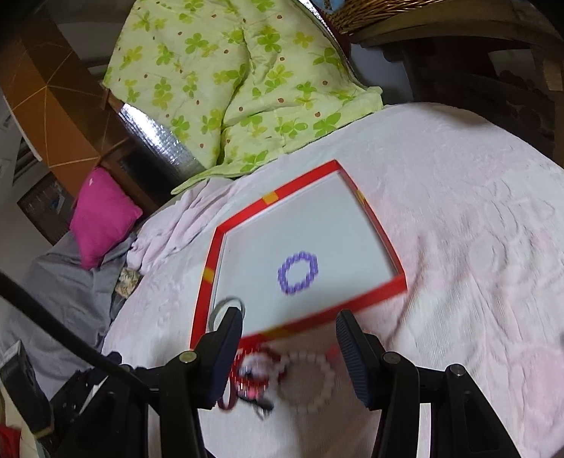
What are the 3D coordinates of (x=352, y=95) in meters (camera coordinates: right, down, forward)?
(0.241, -0.469, 0.689)

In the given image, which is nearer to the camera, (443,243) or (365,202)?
(443,243)

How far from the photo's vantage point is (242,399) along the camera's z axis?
0.656 ft

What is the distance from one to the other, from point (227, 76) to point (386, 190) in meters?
0.77

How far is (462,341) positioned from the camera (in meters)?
0.13

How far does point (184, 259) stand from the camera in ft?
1.76

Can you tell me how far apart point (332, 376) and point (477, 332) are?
137mm

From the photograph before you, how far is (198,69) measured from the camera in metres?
0.71

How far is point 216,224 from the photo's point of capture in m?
0.59

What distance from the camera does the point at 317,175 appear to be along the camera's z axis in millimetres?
405

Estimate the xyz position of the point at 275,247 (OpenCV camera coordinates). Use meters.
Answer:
(-0.009, 0.028, 0.346)

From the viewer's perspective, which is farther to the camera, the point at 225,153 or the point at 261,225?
the point at 225,153

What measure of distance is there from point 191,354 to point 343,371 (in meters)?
0.15

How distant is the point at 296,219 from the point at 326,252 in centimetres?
9.7

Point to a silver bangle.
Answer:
[222,307]

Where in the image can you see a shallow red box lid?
(373, 295)

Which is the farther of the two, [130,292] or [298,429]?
[130,292]

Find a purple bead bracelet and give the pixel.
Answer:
(298, 273)

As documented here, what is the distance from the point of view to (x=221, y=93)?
2.519 feet

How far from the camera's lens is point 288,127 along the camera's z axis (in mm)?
737
